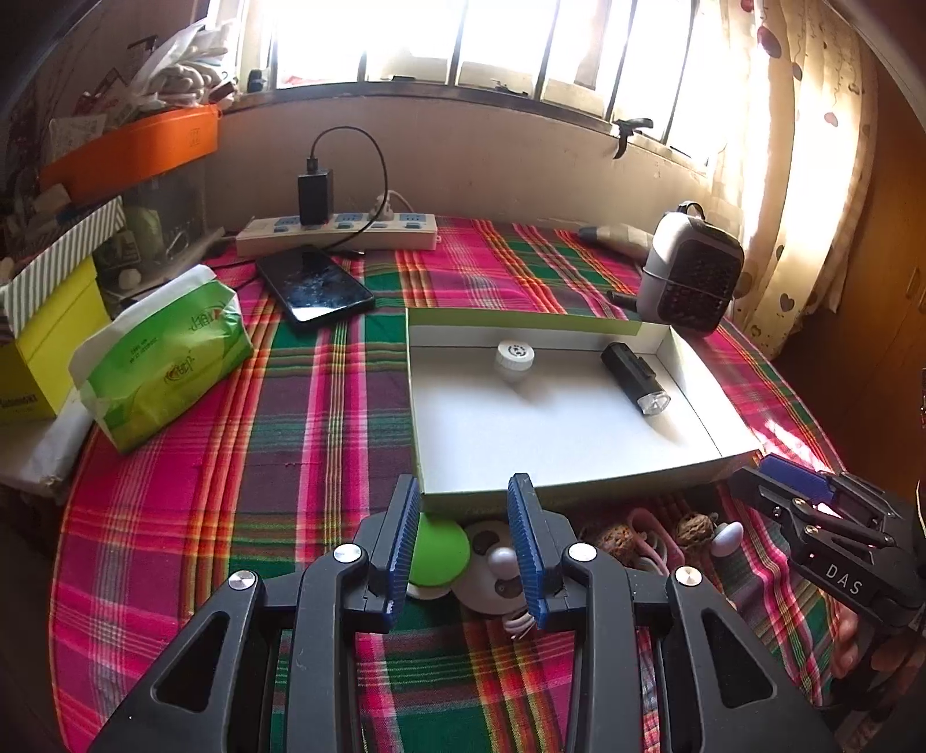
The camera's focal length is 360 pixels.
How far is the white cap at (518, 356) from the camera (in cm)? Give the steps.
True span ≈ 2.7 cm
Endpoints: (496, 353), (533, 358)
Apparent span = √((533 - 496)² + (358 - 353)²) = 37 px
Distance from the camera = focal length × true span / apparent span = 360 × 2.7 / 37 = 26.3 cm
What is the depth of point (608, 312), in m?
0.357
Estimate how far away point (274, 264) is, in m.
0.323
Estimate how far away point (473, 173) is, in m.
0.496
